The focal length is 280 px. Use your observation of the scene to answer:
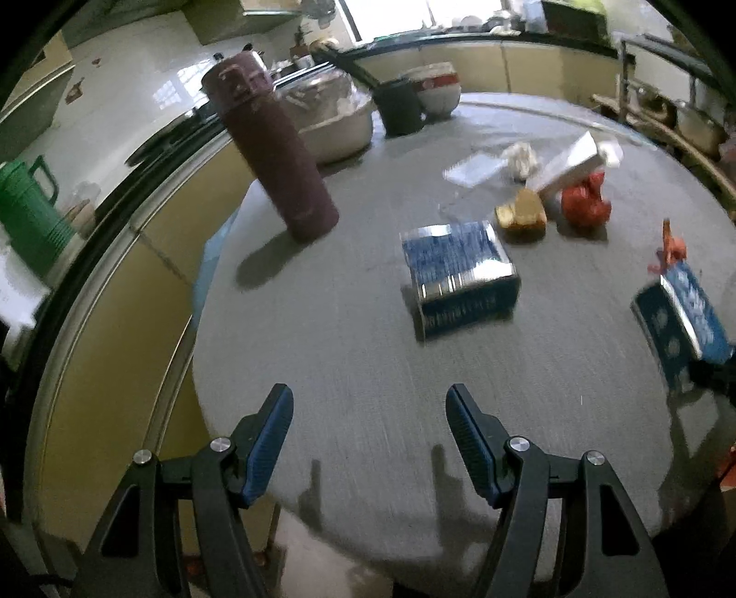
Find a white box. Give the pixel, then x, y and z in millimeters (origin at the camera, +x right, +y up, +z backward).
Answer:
(568, 163), at (181, 137, -178)

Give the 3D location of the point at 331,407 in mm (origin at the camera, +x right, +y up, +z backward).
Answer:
(-25, -64, -189)

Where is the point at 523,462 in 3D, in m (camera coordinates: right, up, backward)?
(0.045, -0.042, -0.064)

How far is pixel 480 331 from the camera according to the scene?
0.616 ft

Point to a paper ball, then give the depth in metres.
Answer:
(520, 158), 0.247 metres

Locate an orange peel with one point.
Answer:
[522, 213]

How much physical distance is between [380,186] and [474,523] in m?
0.361

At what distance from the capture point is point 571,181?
0.594 ft

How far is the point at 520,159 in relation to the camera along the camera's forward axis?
0.247 meters

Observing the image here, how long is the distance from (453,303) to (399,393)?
6.8cm

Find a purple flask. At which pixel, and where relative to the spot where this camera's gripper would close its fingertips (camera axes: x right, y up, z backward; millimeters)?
(275, 147), offset (-86, 194, -93)

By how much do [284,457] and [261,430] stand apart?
4.44 inches

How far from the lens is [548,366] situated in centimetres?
15.7

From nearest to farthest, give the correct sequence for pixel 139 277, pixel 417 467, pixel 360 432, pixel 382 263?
pixel 417 467, pixel 360 432, pixel 382 263, pixel 139 277

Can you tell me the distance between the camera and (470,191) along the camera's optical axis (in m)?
0.279

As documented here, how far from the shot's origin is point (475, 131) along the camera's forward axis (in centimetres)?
37.1

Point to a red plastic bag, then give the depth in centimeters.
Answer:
(584, 204), 17.8 centimeters

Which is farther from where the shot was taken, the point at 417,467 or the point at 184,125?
the point at 184,125

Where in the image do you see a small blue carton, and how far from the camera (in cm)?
(460,272), 17.1 cm

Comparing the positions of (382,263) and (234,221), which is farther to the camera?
(234,221)

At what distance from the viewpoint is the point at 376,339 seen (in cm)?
21.1

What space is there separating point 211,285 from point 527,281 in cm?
34.9

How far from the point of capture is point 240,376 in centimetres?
22.9
